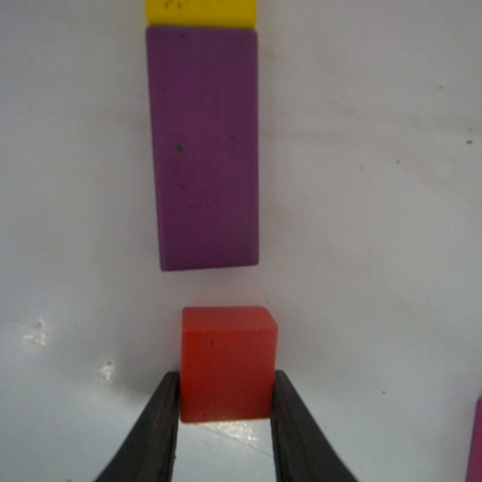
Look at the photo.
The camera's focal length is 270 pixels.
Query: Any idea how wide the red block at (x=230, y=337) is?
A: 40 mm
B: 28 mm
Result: B: 28 mm
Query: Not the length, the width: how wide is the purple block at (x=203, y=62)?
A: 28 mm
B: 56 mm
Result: A: 28 mm
